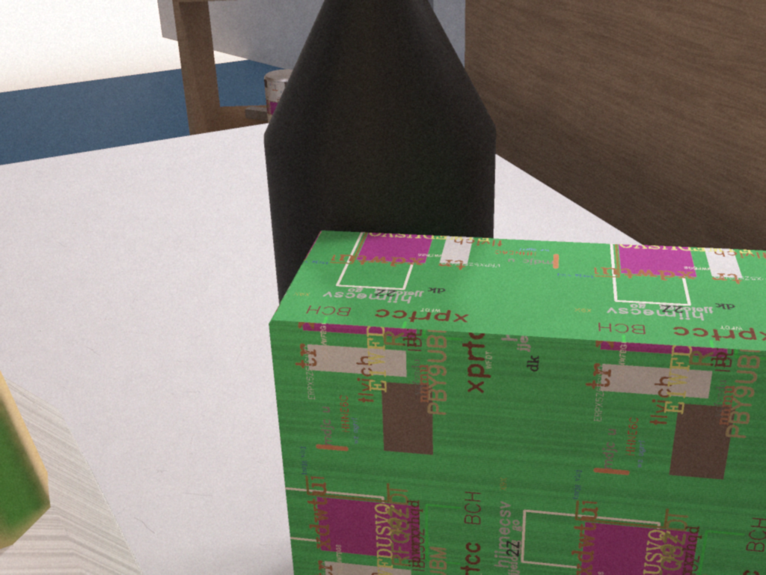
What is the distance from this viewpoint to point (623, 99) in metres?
0.917

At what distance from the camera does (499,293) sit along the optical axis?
0.284m

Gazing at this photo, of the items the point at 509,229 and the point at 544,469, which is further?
the point at 509,229

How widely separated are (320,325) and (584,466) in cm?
8.7

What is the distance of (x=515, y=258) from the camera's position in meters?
0.304

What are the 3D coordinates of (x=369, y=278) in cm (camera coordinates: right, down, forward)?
(-0.4, -0.3, 29.5)

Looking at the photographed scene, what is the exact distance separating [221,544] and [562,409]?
0.283 metres

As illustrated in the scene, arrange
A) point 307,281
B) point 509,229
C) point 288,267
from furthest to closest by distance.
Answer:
point 509,229
point 288,267
point 307,281

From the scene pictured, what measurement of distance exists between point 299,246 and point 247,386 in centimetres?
29.7

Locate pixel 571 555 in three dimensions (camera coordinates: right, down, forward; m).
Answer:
(0.058, 0.083, 0.294)

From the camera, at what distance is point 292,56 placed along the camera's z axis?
4.316 meters

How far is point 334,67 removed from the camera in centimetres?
32.5

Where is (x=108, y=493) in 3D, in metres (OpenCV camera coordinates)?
(-0.155, 0.116, 0.537)

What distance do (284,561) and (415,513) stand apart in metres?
0.209

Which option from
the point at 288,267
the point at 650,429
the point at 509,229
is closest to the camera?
the point at 650,429

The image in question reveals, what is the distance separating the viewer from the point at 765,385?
0.835 ft

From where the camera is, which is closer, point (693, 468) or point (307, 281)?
point (693, 468)

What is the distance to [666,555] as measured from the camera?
287 millimetres

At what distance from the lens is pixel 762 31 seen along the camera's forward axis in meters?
0.736

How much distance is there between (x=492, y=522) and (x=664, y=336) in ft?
0.265

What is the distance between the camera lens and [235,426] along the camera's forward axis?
58.9cm

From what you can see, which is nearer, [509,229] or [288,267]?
[288,267]

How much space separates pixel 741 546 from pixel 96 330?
0.528 meters
